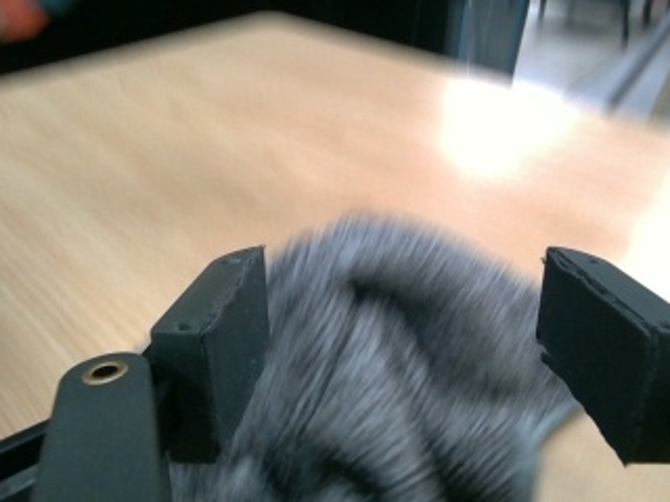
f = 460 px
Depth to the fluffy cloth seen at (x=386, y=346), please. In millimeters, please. 159 mm.
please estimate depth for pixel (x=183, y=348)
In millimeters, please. 69 mm.
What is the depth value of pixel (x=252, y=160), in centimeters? 32.4 cm.
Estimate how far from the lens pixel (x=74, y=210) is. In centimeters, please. 28.4 cm.
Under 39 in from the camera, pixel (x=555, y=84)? No.
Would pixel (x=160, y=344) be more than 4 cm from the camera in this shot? Yes.
